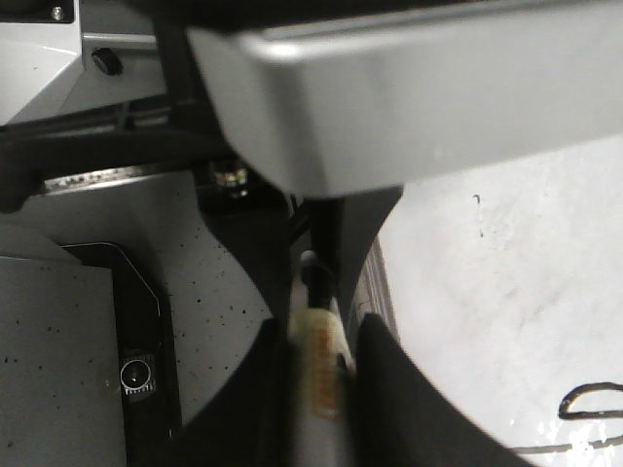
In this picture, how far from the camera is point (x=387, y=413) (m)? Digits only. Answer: 0.072
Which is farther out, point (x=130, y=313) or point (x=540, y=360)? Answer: point (x=130, y=313)
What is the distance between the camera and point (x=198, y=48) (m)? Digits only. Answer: 0.068
